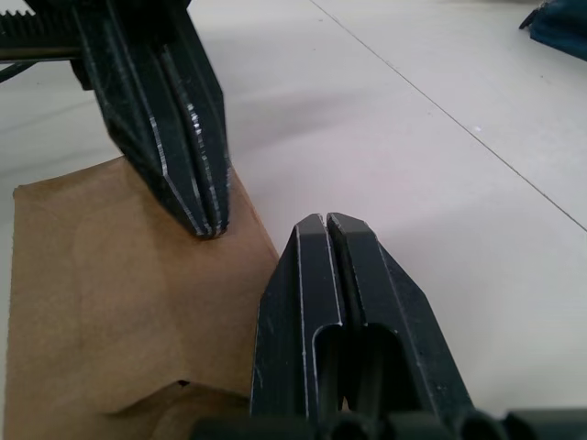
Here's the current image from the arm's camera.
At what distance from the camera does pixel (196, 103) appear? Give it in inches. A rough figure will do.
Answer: 4
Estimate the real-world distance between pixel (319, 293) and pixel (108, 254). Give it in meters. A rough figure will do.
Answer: 0.06
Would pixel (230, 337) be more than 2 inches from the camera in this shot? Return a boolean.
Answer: true
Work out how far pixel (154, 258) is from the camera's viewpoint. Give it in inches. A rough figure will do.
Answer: 4
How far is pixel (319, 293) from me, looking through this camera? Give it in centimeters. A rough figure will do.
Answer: 6
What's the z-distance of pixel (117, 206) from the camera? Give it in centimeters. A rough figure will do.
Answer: 11
